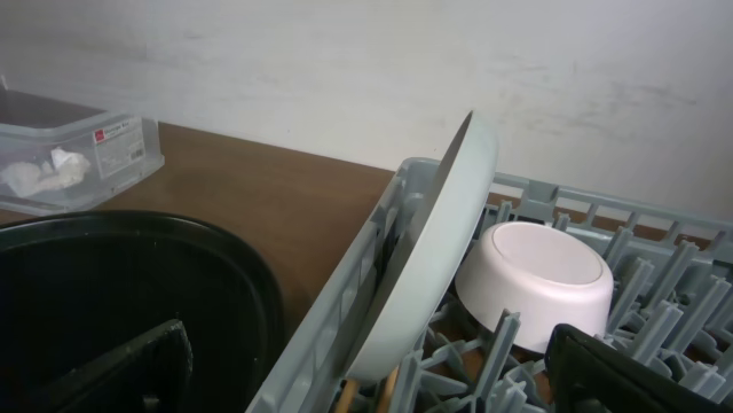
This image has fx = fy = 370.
**how much further forward from fingertips to the white bowl near column 533, row 273
No need to be exact. Answer in a sentence.**
Projected onto the approach axis, the distance from the fingertips to the white bowl near column 533, row 273 comes to 14 centimetres.

**Looking at the image, how far left or right of the fingertips is the white bowl near column 533, row 273? No need to be exact. Answer in a sentence.**
Lining my fingers up with the white bowl near column 533, row 273 takes a sideways move of 12 centimetres right.

